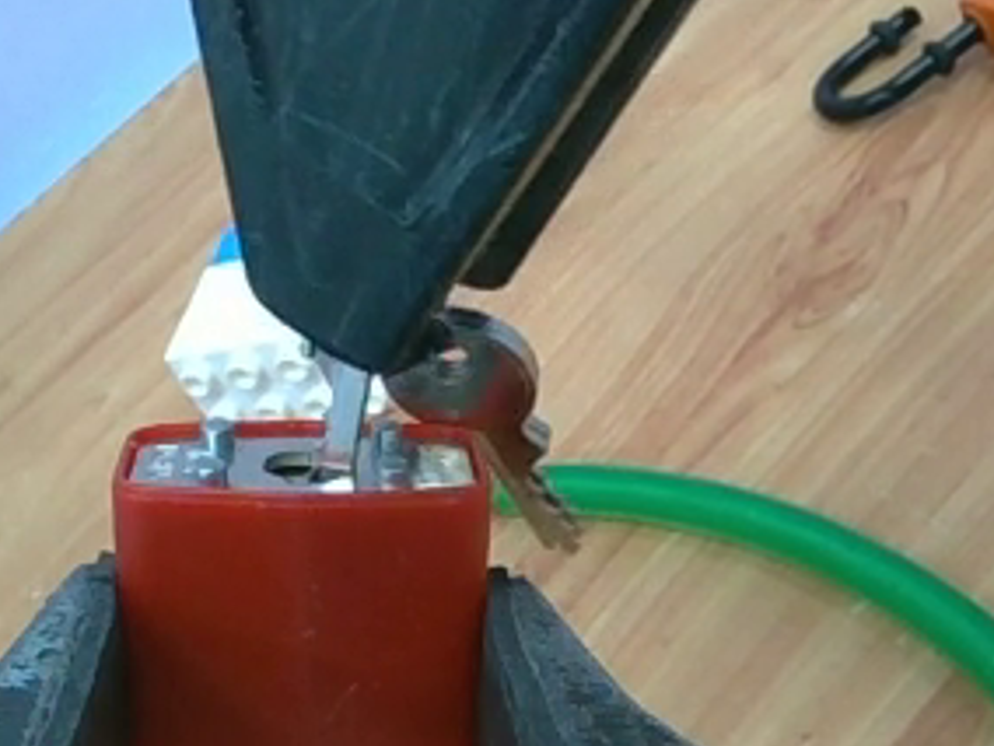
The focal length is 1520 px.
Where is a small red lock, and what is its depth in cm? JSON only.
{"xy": [299, 586], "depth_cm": 13.0}
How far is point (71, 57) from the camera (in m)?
0.626
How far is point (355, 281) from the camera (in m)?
0.108
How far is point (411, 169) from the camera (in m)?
0.105
